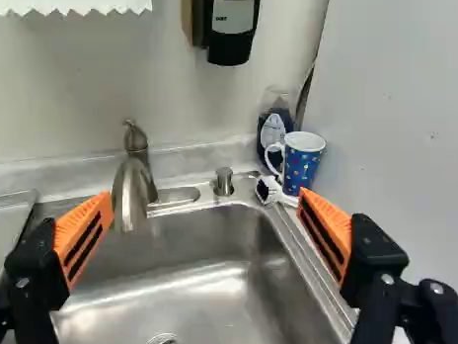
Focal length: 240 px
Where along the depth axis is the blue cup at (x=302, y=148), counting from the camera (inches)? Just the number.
20.1
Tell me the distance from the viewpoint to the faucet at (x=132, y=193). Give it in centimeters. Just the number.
32.4
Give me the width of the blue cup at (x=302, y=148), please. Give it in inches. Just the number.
5.4
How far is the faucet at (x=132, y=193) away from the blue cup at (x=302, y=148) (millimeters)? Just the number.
368
